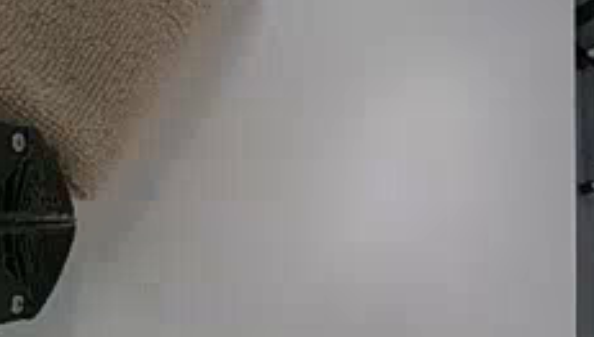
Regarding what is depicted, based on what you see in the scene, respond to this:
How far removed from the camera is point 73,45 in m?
0.202

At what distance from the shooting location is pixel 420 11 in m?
0.361

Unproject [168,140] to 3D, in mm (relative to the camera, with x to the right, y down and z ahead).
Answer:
(-56, -12, 242)

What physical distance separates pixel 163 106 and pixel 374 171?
4.51 inches

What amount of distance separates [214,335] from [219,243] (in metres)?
0.039

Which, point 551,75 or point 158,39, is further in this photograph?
point 551,75

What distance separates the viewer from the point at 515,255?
0.328m

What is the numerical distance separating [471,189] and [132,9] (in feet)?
0.692

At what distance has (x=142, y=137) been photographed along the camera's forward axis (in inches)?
9.29

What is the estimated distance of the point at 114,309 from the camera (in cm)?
20.5

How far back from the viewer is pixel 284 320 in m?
0.239

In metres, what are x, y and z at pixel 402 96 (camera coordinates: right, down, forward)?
(0.059, -0.040, 0.327)

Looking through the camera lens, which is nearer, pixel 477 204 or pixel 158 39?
pixel 158 39

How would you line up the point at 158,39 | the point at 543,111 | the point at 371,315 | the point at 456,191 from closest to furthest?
1. the point at 158,39
2. the point at 371,315
3. the point at 456,191
4. the point at 543,111

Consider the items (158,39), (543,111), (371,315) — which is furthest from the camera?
(543,111)

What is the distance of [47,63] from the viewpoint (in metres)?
0.197

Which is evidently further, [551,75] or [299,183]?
[551,75]

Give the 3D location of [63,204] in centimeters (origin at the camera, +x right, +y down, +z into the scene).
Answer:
(-7.8, 1.2, 18.1)

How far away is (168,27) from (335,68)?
0.349 feet

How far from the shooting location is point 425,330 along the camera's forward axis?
0.276 meters

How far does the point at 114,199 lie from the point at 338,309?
11.2 centimetres

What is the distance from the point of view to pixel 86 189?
8.28 inches
